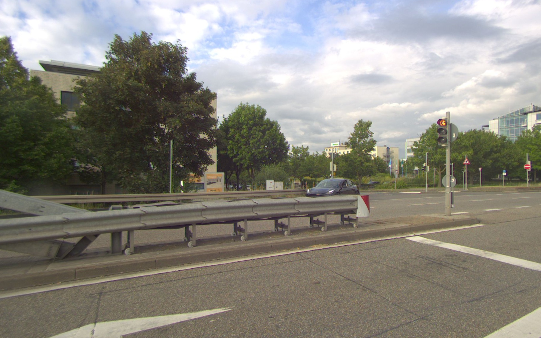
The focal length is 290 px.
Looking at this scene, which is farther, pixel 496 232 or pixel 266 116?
pixel 266 116

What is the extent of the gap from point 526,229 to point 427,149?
46673 millimetres

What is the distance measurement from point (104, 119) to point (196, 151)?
523cm

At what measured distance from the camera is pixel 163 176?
54.8ft

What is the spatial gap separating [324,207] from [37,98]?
892 inches

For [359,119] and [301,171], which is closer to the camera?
[359,119]

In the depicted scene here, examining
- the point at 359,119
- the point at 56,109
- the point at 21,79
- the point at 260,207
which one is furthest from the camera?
the point at 359,119

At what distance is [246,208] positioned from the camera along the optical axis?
5688mm

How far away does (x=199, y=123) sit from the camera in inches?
655

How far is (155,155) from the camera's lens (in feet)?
55.6

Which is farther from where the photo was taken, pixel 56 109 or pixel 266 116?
pixel 266 116

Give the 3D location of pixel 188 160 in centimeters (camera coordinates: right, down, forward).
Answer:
(-484, -48, 1740)

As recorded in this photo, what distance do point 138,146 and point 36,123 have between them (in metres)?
9.66

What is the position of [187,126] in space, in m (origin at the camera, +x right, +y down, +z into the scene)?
(-4.87, -2.41, 17.32)

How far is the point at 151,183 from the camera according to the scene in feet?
51.0

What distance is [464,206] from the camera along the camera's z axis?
13.0 metres

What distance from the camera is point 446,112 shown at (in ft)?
31.2

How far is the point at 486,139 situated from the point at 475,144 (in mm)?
3434

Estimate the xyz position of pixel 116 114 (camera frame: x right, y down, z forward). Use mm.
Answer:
(-7912, -2696, 15281)

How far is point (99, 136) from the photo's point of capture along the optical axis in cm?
1521

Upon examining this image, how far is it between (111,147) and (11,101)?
968cm

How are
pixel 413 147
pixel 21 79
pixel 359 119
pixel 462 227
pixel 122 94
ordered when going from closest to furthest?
pixel 462 227 → pixel 122 94 → pixel 21 79 → pixel 413 147 → pixel 359 119

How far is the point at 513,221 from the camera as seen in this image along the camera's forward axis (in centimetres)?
870
